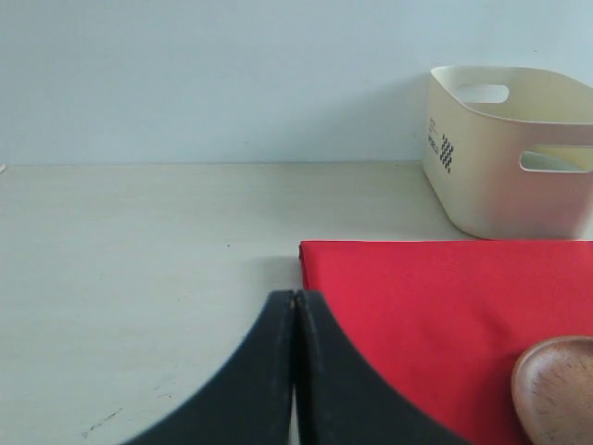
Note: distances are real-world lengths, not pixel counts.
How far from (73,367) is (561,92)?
2.019 feet

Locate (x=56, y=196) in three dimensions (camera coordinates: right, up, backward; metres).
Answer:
(-0.305, 0.008, -0.591)

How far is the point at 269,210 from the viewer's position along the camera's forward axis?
56.2cm

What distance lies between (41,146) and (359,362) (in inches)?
27.17

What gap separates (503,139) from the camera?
0.441 meters

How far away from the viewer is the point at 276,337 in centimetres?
9.0

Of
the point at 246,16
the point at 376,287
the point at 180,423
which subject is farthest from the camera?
the point at 246,16

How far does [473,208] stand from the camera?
1.632 ft

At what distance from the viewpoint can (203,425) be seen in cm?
6.2

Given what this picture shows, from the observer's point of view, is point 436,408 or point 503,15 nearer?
point 436,408

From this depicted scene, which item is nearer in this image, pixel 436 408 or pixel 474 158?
pixel 436 408

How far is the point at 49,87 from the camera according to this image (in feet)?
2.001

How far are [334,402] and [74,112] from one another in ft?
2.156

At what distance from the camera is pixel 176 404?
12.69 inches

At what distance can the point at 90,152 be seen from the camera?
663 millimetres

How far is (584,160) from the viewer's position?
51.0 centimetres

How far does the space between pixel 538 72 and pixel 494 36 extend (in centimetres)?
7.9

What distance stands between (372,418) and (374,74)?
59.9 centimetres

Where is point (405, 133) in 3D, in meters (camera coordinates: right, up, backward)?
(0.162, 0.100, -0.669)

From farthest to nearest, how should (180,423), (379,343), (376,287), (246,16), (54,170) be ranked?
(54,170), (246,16), (376,287), (379,343), (180,423)

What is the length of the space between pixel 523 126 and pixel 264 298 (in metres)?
0.287

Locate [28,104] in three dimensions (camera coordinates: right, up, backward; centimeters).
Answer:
(-35.9, 13.2, -62.0)
